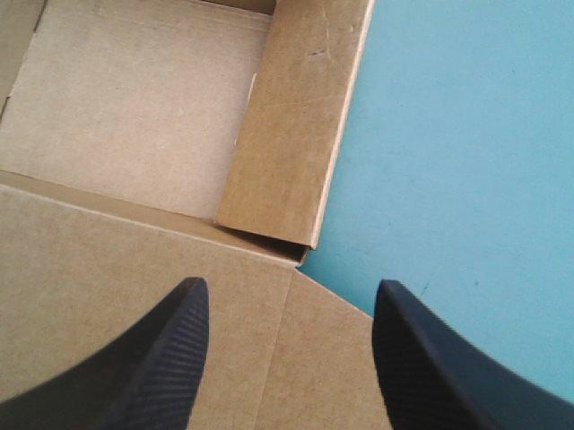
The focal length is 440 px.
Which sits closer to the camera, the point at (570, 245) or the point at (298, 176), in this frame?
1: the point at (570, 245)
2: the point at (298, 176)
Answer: 2
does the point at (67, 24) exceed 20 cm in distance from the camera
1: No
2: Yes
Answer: 2
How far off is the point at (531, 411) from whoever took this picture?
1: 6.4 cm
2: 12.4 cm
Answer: 1
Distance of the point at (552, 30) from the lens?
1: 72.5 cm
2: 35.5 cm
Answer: 2
